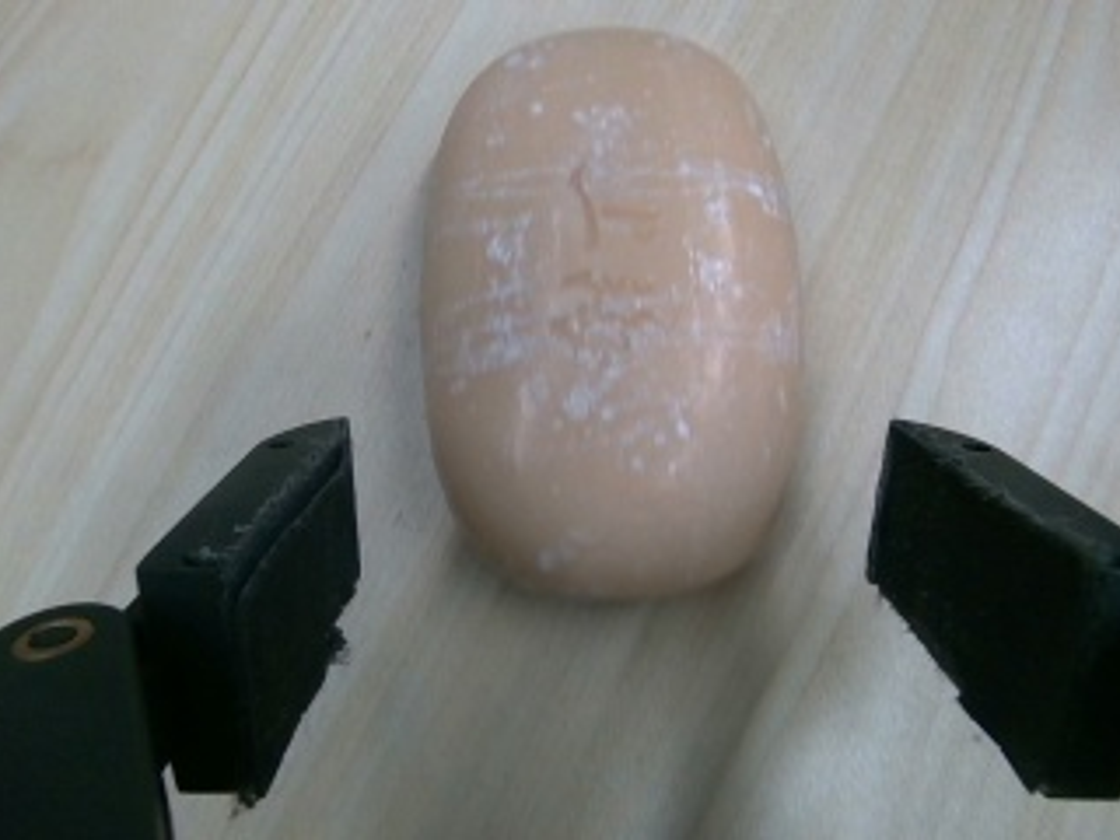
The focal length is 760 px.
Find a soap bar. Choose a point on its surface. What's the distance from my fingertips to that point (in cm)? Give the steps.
Where the fingertips would meet: at (614, 470), depth ≈ 11.4 cm
Soap bar: at (607, 271), depth ≈ 10.8 cm
Ahead = object depth - fingertip depth = 10.8 - 11.4 = -0.6 cm
Right of the fingertips ≈ -0.1 cm
Down from the fingertips ≈ -2.9 cm
Distance = √(ahead² + right² + down²) = √((-0.6)² + (-0.1)² + (-2.9)²) = 3.0 cm
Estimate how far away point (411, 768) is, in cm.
12.3
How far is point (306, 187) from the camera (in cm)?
14.3
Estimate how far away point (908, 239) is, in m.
0.135
